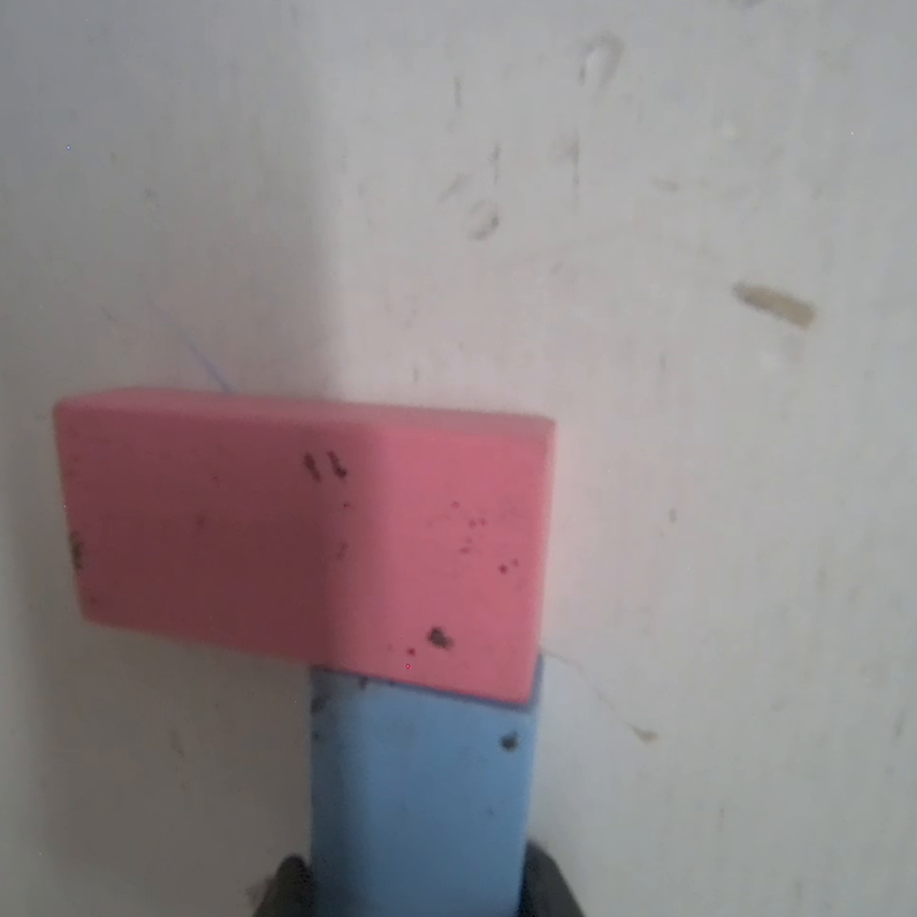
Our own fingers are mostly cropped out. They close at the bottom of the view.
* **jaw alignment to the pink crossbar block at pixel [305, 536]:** 0.5 inches to the left, then 2.1 inches up.
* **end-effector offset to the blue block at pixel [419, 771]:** 0.0 inches to the right, then 1.0 inches up, then 0.2 inches back.
